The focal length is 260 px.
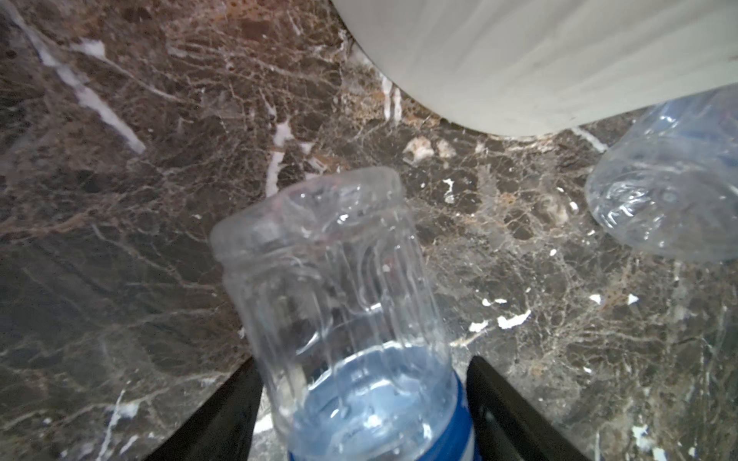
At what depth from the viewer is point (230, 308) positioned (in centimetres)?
11.6

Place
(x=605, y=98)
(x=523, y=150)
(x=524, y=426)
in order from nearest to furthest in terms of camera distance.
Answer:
(x=524, y=426) < (x=605, y=98) < (x=523, y=150)

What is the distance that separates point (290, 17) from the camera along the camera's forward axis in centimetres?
12.0

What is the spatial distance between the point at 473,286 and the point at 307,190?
99mm

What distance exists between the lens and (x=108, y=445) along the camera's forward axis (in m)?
0.108

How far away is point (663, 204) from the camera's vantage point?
0.399 ft

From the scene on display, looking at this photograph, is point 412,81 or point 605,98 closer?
point 605,98

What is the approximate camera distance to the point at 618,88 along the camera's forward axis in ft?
0.258

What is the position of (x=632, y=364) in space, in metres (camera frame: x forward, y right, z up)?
(0.161, 0.169, -0.083)

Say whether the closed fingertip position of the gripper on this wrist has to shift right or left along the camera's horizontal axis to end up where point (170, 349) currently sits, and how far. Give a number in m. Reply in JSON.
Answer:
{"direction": "left", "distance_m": 0.081}

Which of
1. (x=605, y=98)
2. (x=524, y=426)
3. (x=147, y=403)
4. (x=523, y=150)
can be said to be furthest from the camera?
(x=523, y=150)

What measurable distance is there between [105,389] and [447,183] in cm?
17.5

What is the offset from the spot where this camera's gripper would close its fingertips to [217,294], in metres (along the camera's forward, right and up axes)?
(0.021, -0.063, 0.021)

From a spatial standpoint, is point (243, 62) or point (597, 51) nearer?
point (597, 51)

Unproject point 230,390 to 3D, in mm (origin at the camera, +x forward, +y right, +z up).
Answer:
(76, -38, -46)

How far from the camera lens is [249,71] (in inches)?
4.60

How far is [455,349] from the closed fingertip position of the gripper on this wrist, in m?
0.068

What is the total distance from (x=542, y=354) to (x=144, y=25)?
0.813ft

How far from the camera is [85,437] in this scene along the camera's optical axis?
106 mm

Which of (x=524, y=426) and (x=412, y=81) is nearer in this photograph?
(x=524, y=426)

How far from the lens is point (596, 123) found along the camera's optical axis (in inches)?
6.09

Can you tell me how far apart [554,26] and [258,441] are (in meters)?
0.178

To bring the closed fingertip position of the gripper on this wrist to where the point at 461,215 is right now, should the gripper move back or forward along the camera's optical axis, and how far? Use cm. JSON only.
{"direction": "forward", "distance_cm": 4.4}

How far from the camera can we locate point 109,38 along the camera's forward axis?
10.6 centimetres

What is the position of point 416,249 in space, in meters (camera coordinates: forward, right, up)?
(0.133, 0.028, -0.013)

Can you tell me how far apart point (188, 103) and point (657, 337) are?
29.3cm

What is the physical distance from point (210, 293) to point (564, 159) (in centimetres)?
19.9
